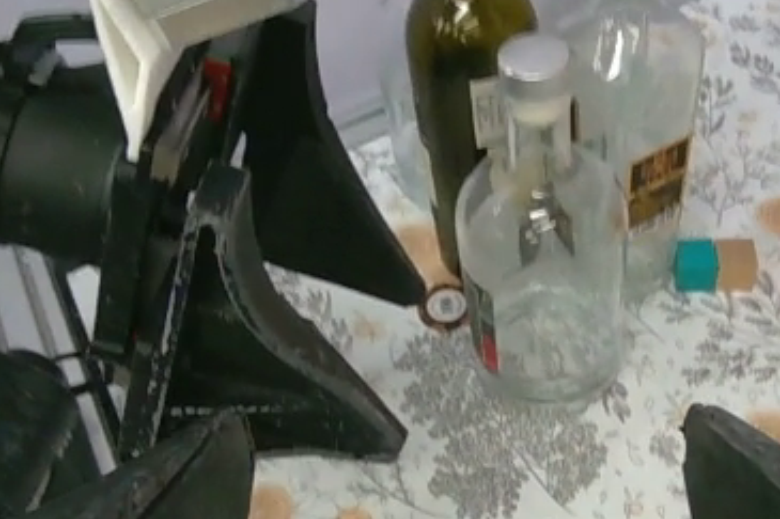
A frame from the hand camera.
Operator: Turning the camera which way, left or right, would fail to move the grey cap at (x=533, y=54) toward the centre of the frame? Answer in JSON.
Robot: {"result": "left"}
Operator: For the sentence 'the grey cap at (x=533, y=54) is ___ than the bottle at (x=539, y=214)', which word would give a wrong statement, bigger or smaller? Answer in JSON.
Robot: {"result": "bigger"}
